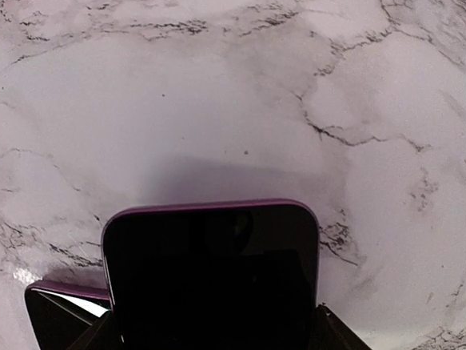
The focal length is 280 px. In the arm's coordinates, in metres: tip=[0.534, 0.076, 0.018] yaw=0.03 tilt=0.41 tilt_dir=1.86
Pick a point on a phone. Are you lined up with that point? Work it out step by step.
Phone: at (212, 282)
Spot straight below the gripper: (216, 327)
Error right in the image ≈ 0.000 m
Error up in the image ≈ 0.022 m
Image right, in the arm's axes = (cos(yaw), sin(yaw)) = (cos(0.03), sin(0.03)) = (1.000, 0.030)
Image up, in the arm's axes = (-sin(yaw), cos(yaw)) = (-0.030, 1.000)
Move = error right × image right + error up × image up = 0.000 × (1.000, 0.030) + 0.022 × (-0.030, 1.000) = (-0.001, 0.022) m
Target = tip + move = (0.534, 0.076) + (-0.001, 0.022) = (0.533, 0.098) m
Distance to move = √((-0.001)² + 0.022²) = 0.022 m
Lined up (within 0.02 m)? 0.022 ≥ 0.02, so no
